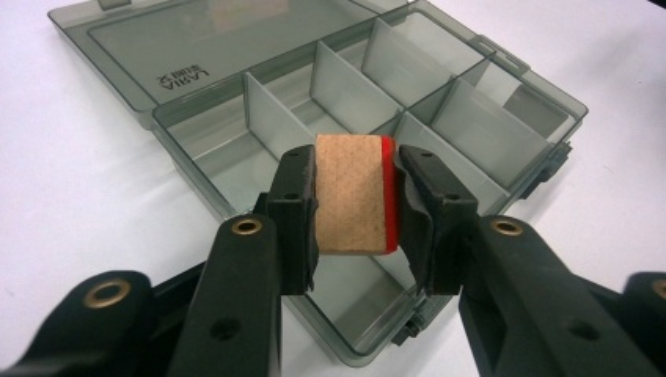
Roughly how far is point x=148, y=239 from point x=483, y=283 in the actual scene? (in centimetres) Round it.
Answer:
15 cm
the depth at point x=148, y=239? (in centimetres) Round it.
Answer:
16 cm
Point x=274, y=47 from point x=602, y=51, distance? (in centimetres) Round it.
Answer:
31 cm
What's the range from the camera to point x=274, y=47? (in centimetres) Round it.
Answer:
24 cm
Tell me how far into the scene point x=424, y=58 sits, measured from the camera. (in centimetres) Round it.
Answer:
20 cm
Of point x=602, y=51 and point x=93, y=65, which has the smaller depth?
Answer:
Point x=93, y=65
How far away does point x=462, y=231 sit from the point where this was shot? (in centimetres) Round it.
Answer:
8 cm
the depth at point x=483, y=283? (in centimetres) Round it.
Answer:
7 cm
